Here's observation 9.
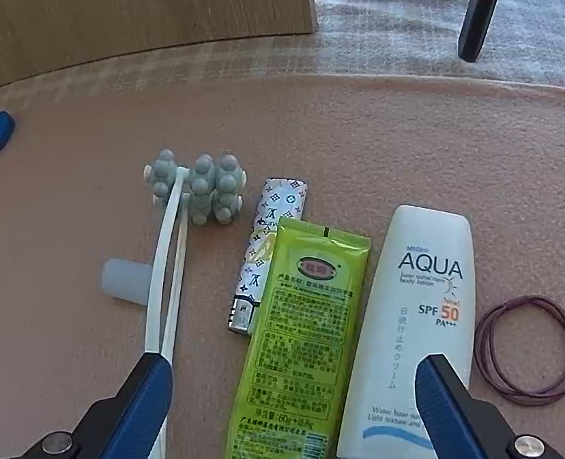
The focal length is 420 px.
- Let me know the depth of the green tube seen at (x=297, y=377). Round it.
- About 0.17 m.
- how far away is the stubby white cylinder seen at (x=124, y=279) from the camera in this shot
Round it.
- About 0.21 m.
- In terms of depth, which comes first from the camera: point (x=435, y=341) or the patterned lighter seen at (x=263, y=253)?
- Point (x=435, y=341).
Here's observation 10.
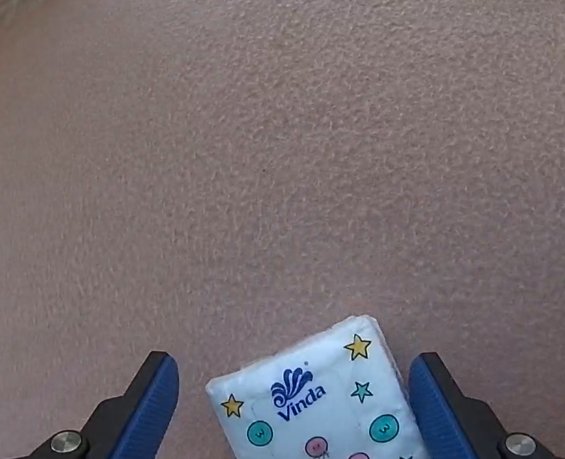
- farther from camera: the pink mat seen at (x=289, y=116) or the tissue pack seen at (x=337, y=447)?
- The pink mat.
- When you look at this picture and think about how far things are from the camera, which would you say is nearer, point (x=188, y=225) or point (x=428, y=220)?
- Point (x=428, y=220).
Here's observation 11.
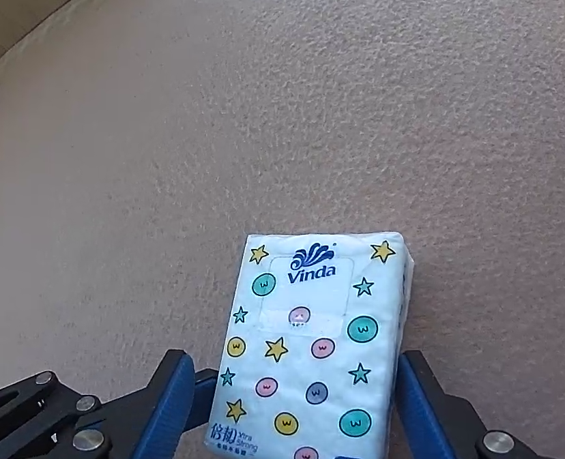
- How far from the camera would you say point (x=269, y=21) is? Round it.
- About 0.21 m.
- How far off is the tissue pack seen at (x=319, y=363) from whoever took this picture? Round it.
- About 0.11 m.
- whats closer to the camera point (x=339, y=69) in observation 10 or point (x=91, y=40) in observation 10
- Point (x=339, y=69) in observation 10.
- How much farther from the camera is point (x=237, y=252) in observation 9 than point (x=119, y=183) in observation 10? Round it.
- 0.04 m.
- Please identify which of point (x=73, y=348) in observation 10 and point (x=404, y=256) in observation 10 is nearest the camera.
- Point (x=404, y=256) in observation 10.
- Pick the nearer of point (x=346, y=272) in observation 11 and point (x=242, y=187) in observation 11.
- Point (x=346, y=272) in observation 11.
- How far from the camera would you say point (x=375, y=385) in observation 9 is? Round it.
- About 0.15 m.
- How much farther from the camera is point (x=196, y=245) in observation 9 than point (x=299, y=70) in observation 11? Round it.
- 0.04 m.
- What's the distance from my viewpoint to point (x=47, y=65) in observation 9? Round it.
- About 0.35 m.
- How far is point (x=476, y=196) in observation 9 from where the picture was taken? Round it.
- About 0.20 m.
